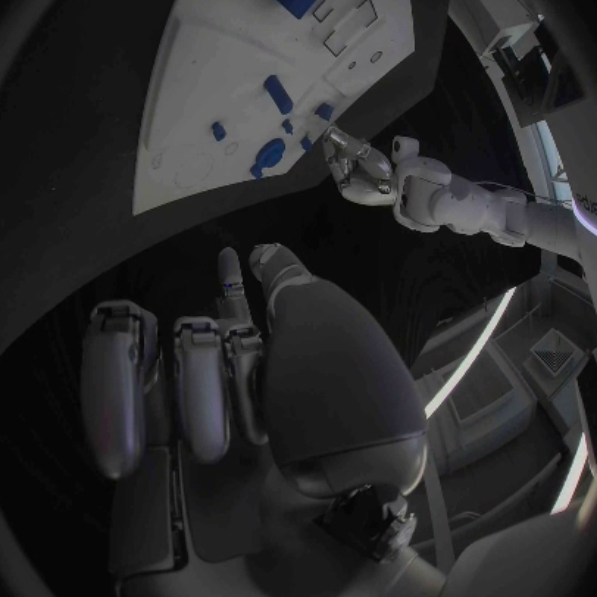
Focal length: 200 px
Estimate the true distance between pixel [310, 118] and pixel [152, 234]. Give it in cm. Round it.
Approximately 33 centimetres
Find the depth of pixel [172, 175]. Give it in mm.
Approximately 205 millimetres
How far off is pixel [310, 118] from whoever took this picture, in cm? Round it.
Approximately 30 centimetres
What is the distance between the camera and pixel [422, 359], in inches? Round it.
Approximately 111 inches
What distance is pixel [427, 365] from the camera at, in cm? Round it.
Approximately 278 centimetres
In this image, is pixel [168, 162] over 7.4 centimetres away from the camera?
Yes
